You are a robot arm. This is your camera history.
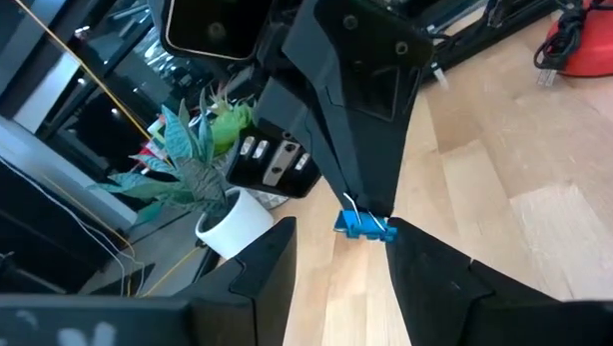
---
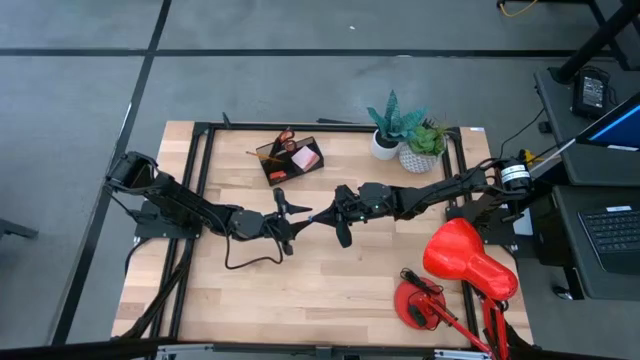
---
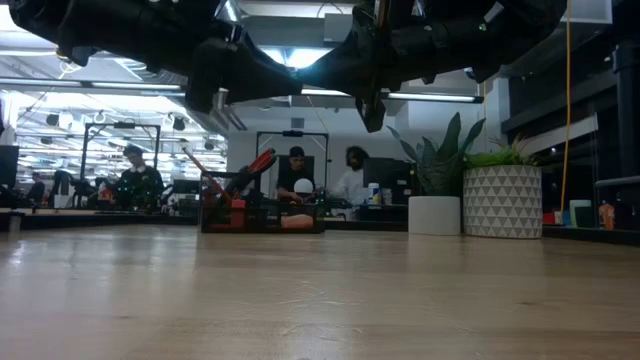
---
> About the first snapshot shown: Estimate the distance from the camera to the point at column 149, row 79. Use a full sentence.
The depth of the point at column 149, row 79 is 135.3 inches.
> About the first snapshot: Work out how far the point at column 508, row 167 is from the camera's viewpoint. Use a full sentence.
The depth of the point at column 508, row 167 is 12.0 inches.
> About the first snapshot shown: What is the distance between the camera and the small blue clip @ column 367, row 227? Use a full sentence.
The small blue clip @ column 367, row 227 has a depth from the camera of 3.8 inches.
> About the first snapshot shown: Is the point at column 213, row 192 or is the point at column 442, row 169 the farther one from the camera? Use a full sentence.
Ranking the point at column 213, row 192 and the point at column 442, row 169 by depth, the farther comes out as the point at column 213, row 192.
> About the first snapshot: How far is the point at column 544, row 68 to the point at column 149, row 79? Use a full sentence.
The distance of the point at column 544, row 68 from the point at column 149, row 79 is about 147.4 inches.
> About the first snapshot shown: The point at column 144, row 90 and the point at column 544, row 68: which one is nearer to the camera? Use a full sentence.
Of the point at column 144, row 90 and the point at column 544, row 68, the lower depth value goes to the point at column 544, row 68.
